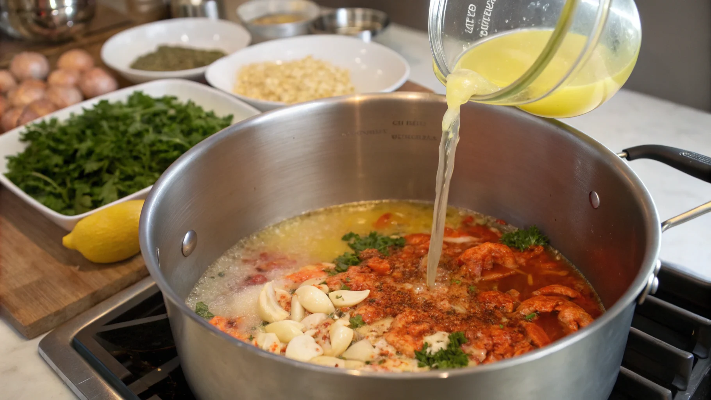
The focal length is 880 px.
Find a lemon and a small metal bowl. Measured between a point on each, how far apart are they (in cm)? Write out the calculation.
Lemon: pixel (107, 234), depth ≈ 72.2 cm
Small metal bowl: pixel (352, 23), depth ≈ 111.4 cm
Offset in the image plane ≈ 32.0 cm
Depth offset = 111.4 - 72.2 = 39.2 cm
Total distance = √(offset in the image plane² + depth offset²) = √(32.0² + 39.2²) = 50.6 cm
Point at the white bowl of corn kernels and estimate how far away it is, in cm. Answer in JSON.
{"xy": [307, 70], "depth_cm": 95.7}
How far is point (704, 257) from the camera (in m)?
0.739
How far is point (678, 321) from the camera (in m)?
0.669
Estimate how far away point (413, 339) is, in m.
0.645
